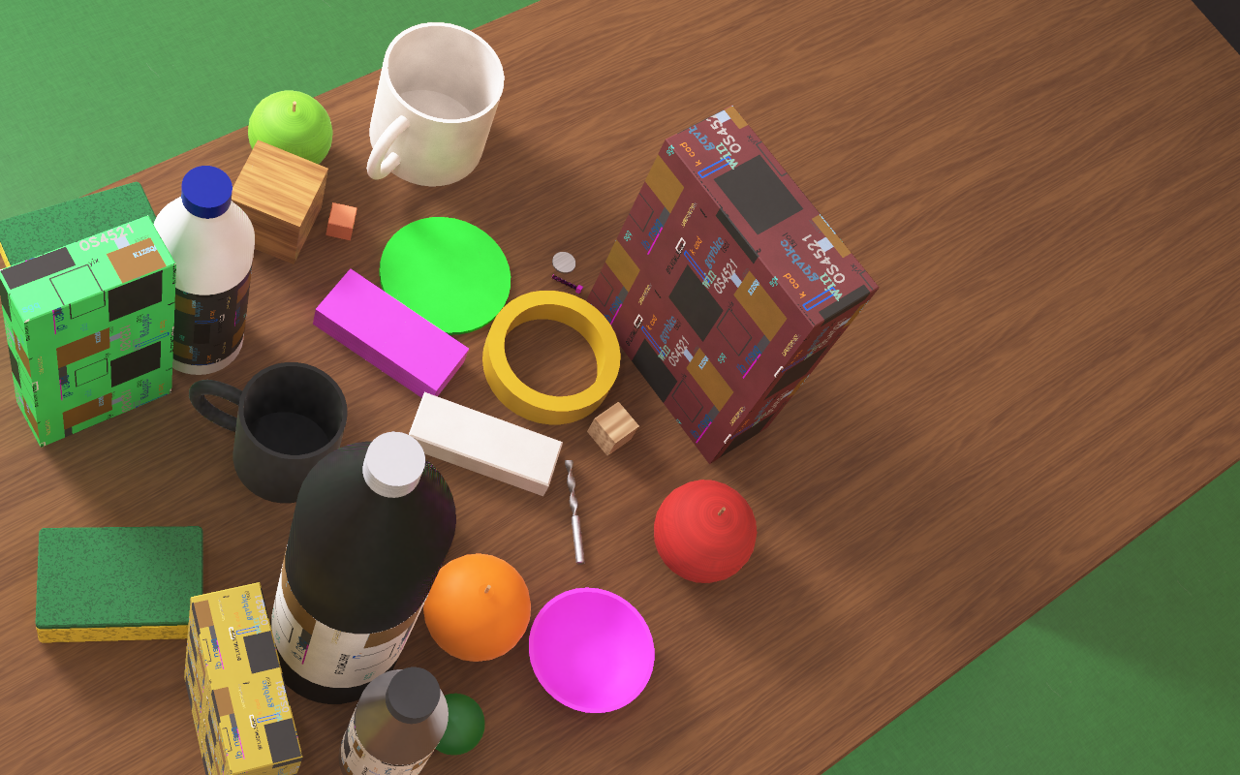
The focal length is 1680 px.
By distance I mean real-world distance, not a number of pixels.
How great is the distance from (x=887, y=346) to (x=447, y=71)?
1.344 ft

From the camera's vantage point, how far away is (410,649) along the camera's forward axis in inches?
44.55

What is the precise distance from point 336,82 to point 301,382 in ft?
4.424

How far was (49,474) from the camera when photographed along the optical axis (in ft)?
3.679

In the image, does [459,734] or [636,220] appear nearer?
[459,734]

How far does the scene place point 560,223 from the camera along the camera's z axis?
4.293 feet

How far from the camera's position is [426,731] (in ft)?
3.225

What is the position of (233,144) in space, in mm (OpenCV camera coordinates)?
(-292, -183, 1266)

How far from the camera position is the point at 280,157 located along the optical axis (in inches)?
47.55

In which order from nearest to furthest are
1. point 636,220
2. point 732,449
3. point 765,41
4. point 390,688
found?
1. point 390,688
2. point 636,220
3. point 732,449
4. point 765,41

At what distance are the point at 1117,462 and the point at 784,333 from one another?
0.401 m

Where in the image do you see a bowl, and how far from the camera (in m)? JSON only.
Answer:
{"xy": [591, 650], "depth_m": 1.159}

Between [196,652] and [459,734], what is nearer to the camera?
[196,652]

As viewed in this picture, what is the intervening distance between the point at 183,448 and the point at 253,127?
0.809 ft

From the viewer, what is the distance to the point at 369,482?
854mm

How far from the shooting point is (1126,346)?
4.581 ft

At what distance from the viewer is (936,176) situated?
4.671ft

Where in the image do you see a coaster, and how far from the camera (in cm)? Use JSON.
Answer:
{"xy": [447, 273], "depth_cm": 125.9}

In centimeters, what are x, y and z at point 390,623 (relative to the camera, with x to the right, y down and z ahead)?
(-13.2, 13.6, 96.4)
